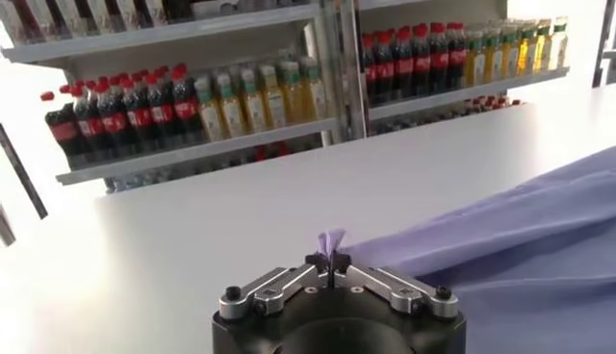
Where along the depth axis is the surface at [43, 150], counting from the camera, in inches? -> 57.0 inches
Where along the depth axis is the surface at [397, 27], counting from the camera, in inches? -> 54.8 inches
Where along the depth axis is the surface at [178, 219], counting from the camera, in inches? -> 15.8 inches
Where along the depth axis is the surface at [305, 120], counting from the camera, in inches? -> 43.4 inches
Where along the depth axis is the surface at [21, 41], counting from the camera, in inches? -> 34.3 inches
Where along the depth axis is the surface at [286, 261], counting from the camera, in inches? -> 11.6 inches
